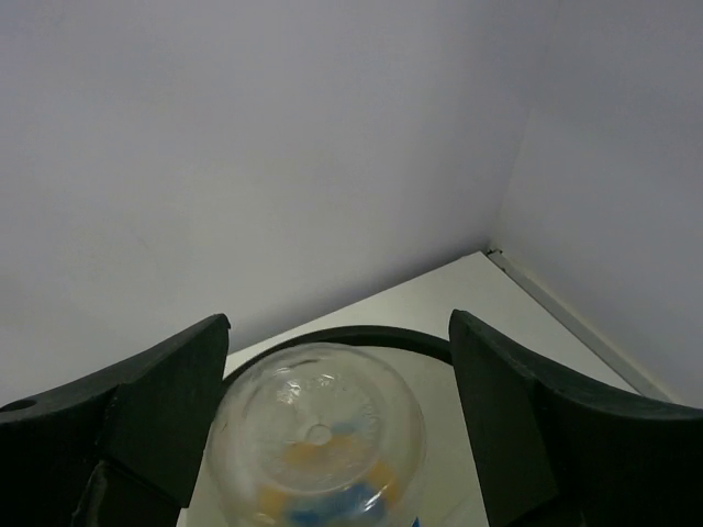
Determine whether pixel <470, 225> or pixel <19, 331> is closer to the camera.
Answer:
pixel <19, 331>
Determine whether pixel <322, 42> or pixel <616, 223> is closer to the camera.
Answer:
pixel <322, 42>
Determine whether pixel <650, 275> or pixel <227, 452> is closer to the camera.
Answer:
pixel <227, 452>
Compute the depth of pixel <537, 74> in camera coordinates.
Answer:
approx. 20.3 inches
